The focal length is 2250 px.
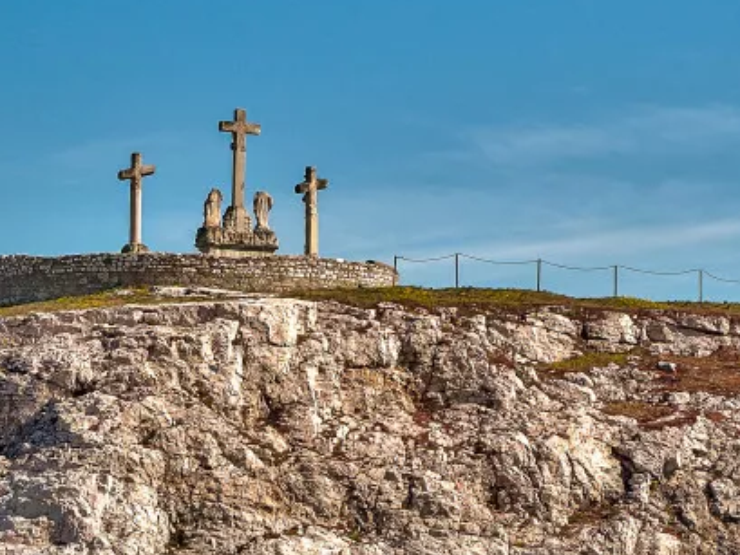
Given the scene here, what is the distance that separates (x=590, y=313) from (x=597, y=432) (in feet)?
24.8

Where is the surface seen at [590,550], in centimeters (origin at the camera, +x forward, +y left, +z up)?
(6276, -617, -767)

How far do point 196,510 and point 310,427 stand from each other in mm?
4862

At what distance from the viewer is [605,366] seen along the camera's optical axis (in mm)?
70788

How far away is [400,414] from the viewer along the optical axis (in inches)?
2641

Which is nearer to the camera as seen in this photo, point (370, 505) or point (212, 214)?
point (370, 505)

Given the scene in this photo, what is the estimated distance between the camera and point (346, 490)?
63930 millimetres

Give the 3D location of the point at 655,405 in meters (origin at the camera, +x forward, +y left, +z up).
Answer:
(68.82, -8.78, -3.97)

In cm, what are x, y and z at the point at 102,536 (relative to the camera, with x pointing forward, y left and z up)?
(6052, 703, -685)

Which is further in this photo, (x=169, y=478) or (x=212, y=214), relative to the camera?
(x=212, y=214)

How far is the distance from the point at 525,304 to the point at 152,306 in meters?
12.6

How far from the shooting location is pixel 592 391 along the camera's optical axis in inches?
2722

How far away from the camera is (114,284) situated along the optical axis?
73.6 metres

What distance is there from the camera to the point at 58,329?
66.5 meters

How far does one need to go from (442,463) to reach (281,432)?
474 cm

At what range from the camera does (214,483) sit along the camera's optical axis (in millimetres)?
63375

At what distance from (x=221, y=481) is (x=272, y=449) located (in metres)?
2.09

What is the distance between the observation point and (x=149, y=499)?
6204cm

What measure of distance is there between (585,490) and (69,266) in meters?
19.5

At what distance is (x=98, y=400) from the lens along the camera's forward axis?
212ft
